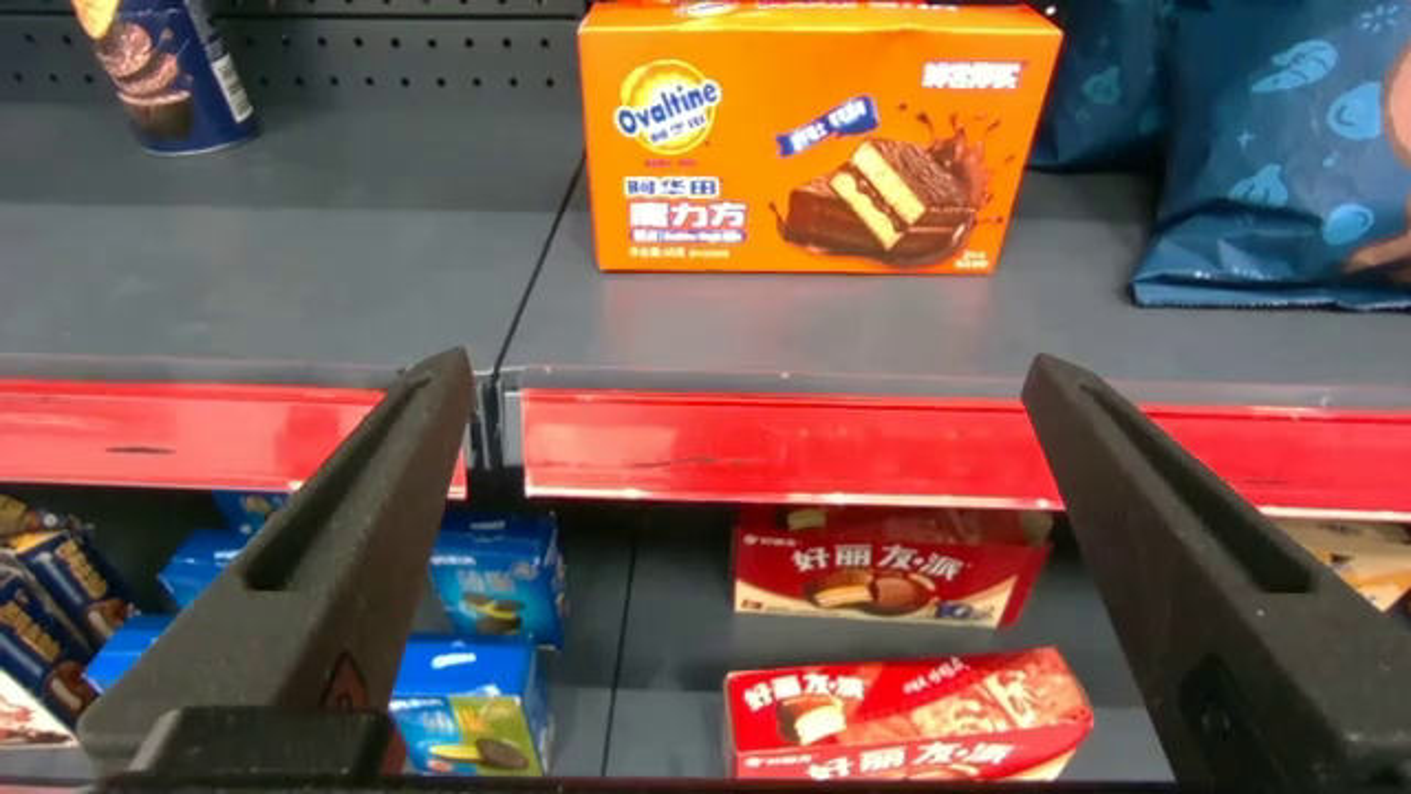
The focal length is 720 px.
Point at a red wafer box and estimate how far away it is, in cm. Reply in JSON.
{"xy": [957, 717], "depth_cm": 47.6}
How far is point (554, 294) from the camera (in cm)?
31.0
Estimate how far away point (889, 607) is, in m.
0.64
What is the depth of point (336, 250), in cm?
33.9
